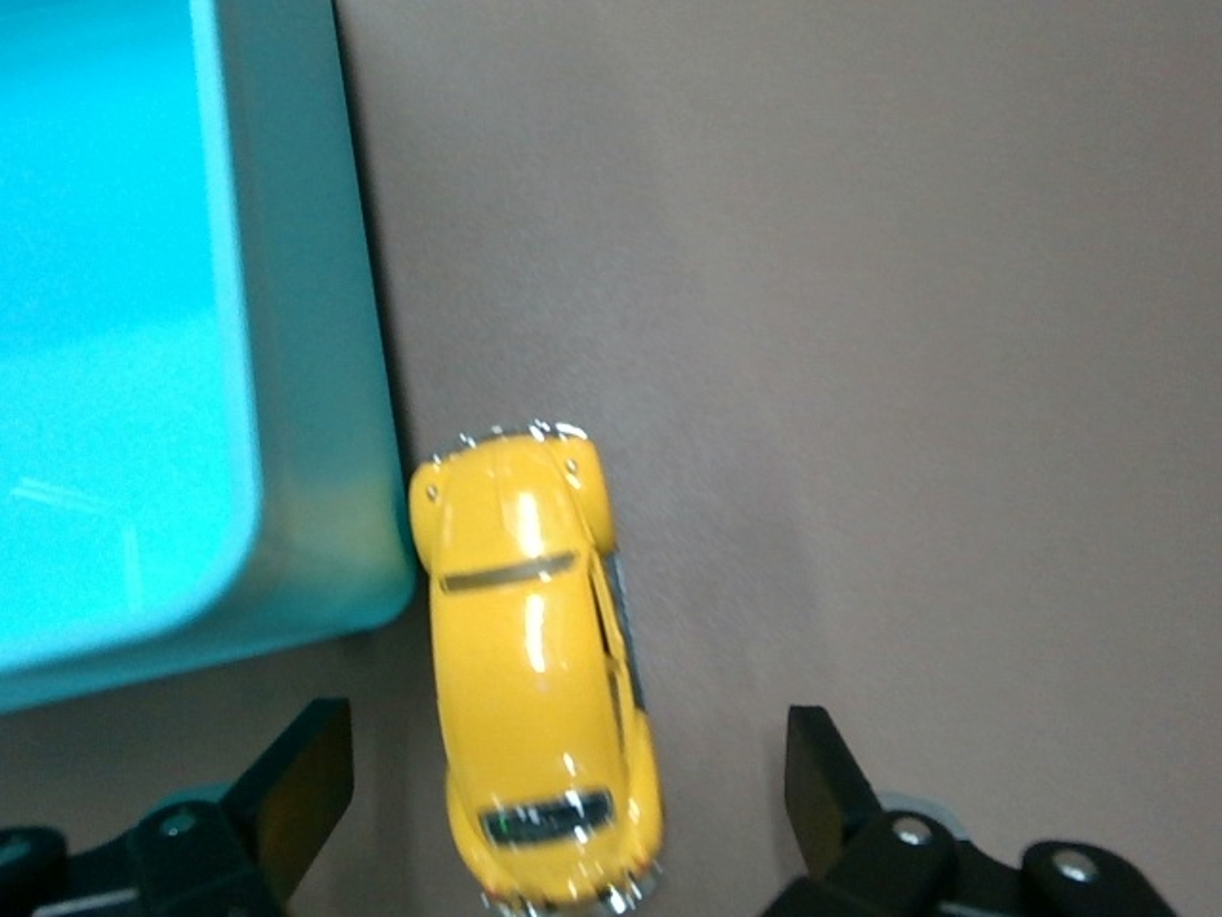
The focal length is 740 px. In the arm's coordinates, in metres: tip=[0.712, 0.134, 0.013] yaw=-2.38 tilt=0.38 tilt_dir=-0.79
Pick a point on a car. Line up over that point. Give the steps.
Car: at (554, 791)
Where the gripper would land: (570, 746)
Offset right in the image ≈ -0.002 m
Offset up in the image ≈ -0.008 m
Image right, in the arm's axes = (cos(yaw), sin(yaw)) = (cos(-2.38), sin(-2.38)) = (-0.724, -0.690)
Image up, in the arm's axes = (-sin(yaw), cos(yaw)) = (0.690, -0.724)
Move = offset right * image right + offset up * image up = -0.002 * (-0.724, -0.690) + (-0.008) * (0.690, -0.724) = (-0.004, 0.007) m
Goal = tip + move = (0.712, 0.134) + (-0.004, 0.007) = (0.708, 0.141) m
Length of the move = sqrt((-0.004)^2 + 0.007^2) = 0.008 m
Already lined up (within 0.02 m)? 0.008 < 0.02, so yes
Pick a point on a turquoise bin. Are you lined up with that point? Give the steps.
Turquoise bin: at (201, 476)
Where the gripper would land: (570, 746)
Offset right in the image ≈ -0.101 m
Offset up in the image ≈ 0.068 m
Image right, in the arm's axes = (cos(yaw), sin(yaw)) = (cos(-2.38), sin(-2.38)) = (-0.724, -0.690)
Image up, in the arm's axes = (-sin(yaw), cos(yaw)) = (0.690, -0.724)
Move = offset right * image right + offset up * image up = -0.101 * (-0.724, -0.690) + 0.068 * (0.690, -0.724) = (0.120, 0.020) m
Goal = tip + move = (0.712, 0.134) + (0.120, 0.020) = (0.832, 0.154) m
Length of the move = sqrt(0.120^2 + 0.020^2) = 0.122 m
Lined up (within 0.02 m)? 0.122 >= 0.02, so no
